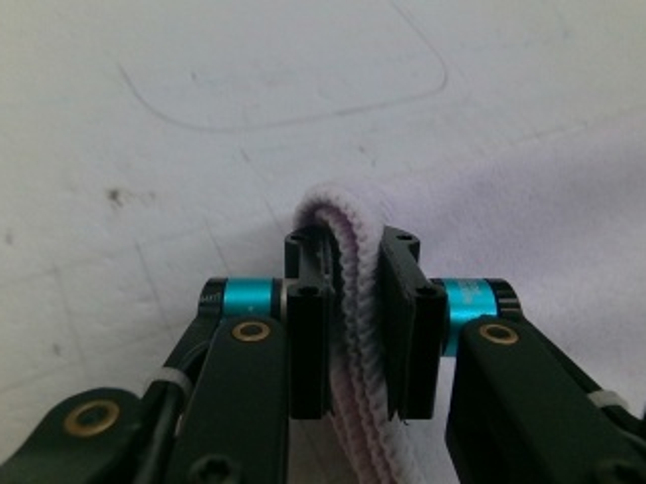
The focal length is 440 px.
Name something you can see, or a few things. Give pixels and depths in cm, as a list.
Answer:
- towel (584, 232): 17.9 cm

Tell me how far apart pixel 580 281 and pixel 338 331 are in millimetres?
117

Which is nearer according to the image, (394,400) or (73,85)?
(394,400)

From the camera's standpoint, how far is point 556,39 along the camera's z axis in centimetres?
26.8

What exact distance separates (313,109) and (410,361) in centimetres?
11.3

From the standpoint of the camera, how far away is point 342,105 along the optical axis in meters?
0.170

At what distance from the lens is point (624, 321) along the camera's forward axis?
16.0 centimetres

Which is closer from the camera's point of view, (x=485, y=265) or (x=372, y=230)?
(x=372, y=230)

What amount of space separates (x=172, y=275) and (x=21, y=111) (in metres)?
0.069

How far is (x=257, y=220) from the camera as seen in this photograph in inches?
5.08

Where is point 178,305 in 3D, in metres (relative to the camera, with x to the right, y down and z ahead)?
(-0.036, 0.016, 0.108)

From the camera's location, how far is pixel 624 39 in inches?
11.89

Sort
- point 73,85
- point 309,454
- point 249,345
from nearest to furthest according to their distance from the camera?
point 249,345 → point 309,454 → point 73,85

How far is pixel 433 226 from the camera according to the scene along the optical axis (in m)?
0.144

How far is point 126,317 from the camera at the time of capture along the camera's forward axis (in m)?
0.103

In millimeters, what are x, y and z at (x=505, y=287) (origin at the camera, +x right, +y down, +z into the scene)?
(35, 9, 86)

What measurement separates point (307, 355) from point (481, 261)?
8.9 cm

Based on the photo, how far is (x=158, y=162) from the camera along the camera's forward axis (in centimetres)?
12.9
